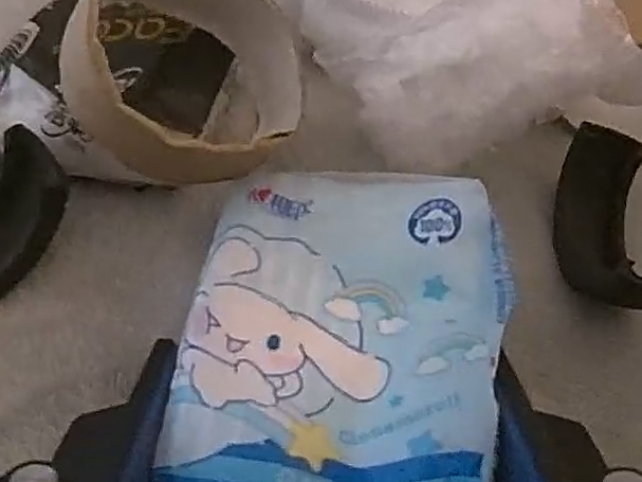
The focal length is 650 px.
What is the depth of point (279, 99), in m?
0.142
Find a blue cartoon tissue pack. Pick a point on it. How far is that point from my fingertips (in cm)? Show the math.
Where the fingertips would meet: pixel (326, 363), depth: about 13.1 cm
Blue cartoon tissue pack: pixel (329, 429), depth: about 9.7 cm
Ahead = object depth - fingertip depth = 9.7 - 13.1 = -3.4 cm
Right of the fingertips: about 0.1 cm
Down from the fingertips: about 0.2 cm
Straight-line distance = sqrt(ahead^2 + right^2 + down^2) = sqrt((-3.4)^2 + 0.1^2 + 0.2^2) = 3.4 cm
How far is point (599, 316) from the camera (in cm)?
13.8
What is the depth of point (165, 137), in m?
0.117
